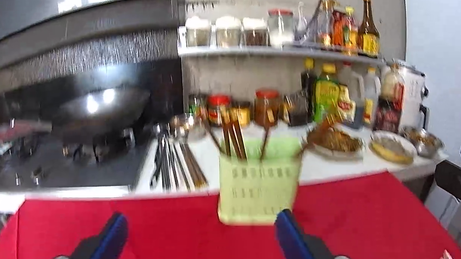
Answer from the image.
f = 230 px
Teleop here, how wide is the pale green plastic holder so I can set the jaws? roughly 13 cm
Who is nearer to the camera, the wok or the pale green plastic holder? the pale green plastic holder
